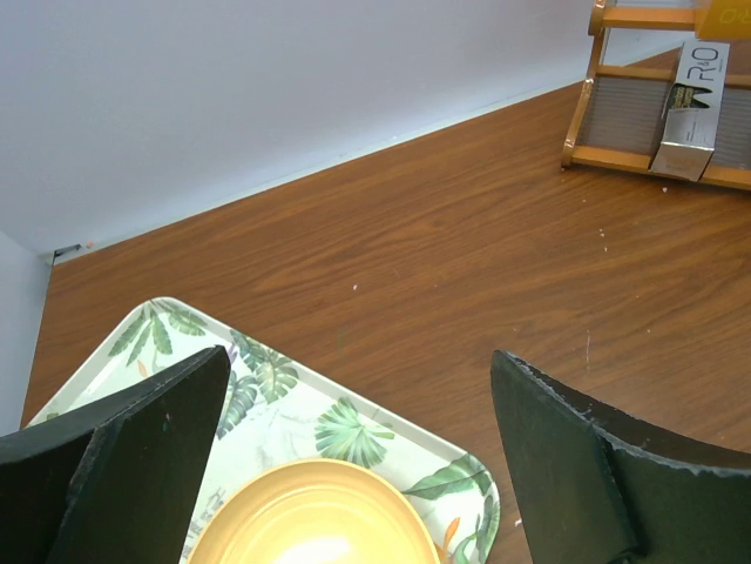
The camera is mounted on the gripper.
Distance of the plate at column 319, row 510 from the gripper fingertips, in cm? About 27.2 centimeters.
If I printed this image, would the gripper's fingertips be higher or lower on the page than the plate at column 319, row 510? Higher.
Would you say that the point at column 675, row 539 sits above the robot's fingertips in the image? No.
